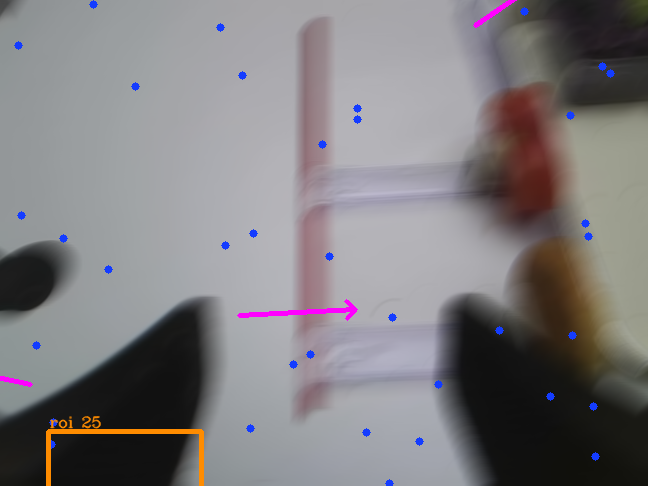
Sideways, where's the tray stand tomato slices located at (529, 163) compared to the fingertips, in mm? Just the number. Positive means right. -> +137
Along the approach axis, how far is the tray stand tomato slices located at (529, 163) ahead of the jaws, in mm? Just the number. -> 219
